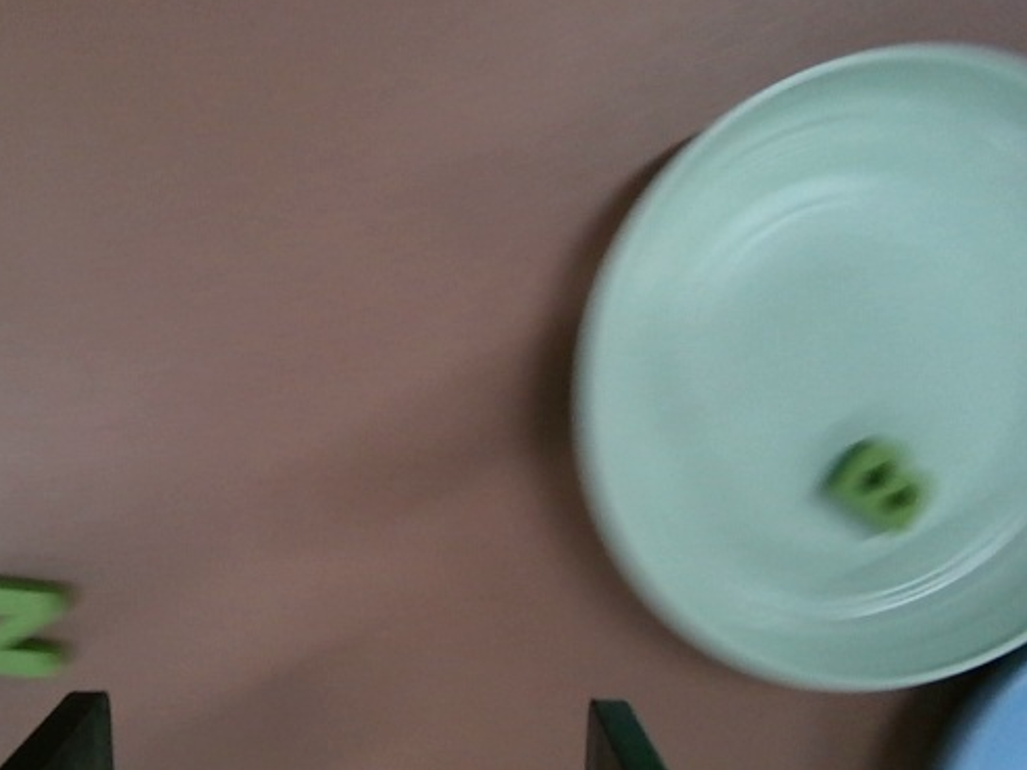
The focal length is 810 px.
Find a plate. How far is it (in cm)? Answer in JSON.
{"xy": [708, 259], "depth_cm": 25.7}
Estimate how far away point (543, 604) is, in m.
0.278
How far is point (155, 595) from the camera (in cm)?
26.9
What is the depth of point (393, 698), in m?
0.280
